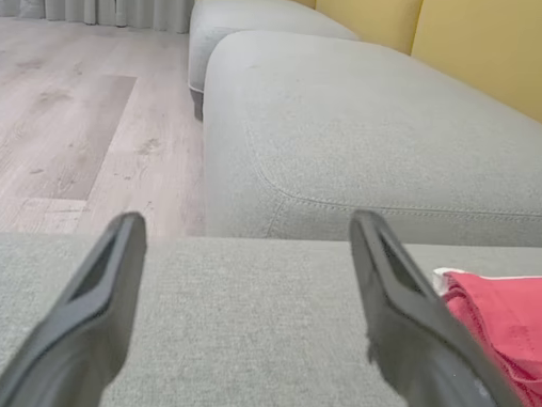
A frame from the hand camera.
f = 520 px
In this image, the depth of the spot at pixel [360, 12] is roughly 1.94 meters.
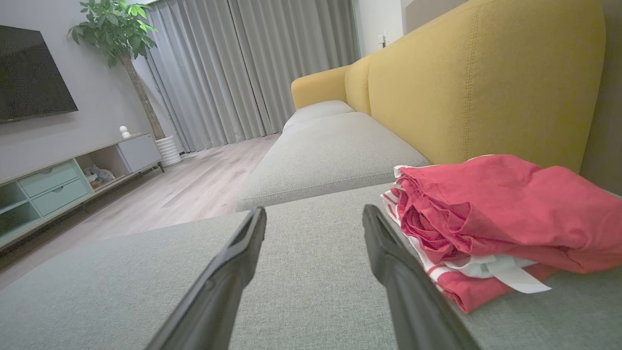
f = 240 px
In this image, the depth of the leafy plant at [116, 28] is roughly 2.45 meters.
